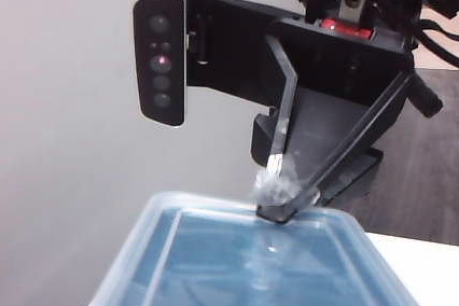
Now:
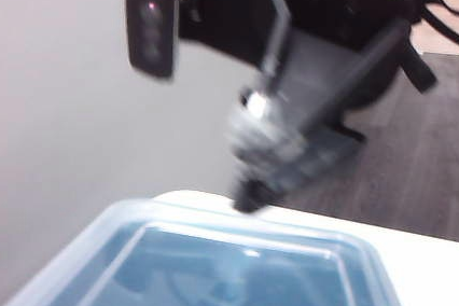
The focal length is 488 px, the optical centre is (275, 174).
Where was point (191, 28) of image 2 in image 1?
moved
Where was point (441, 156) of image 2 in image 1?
[433, 168]
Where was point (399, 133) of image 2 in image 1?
[391, 146]
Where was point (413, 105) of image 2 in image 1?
[404, 120]
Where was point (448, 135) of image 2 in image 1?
[439, 146]
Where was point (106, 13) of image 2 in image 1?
[104, 38]
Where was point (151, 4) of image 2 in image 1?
moved
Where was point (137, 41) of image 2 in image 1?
moved
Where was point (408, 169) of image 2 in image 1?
[402, 181]
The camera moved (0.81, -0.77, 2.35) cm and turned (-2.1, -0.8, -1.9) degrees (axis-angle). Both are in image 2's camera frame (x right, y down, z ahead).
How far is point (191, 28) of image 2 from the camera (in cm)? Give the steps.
Same point in image 1: it moved, so can't triangulate
Estimated depth ~ 24.4 cm
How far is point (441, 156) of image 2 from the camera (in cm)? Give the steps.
Same point in image 1: (433, 168)
Lens distortion: small
Without the rotation = (433, 168) rotated by (2.1, 0.8, 1.9) degrees = (441, 155)
Shift in y = 155 - 156 = -1 px, too small to triangulate
Estimated depth ~ 201.6 cm
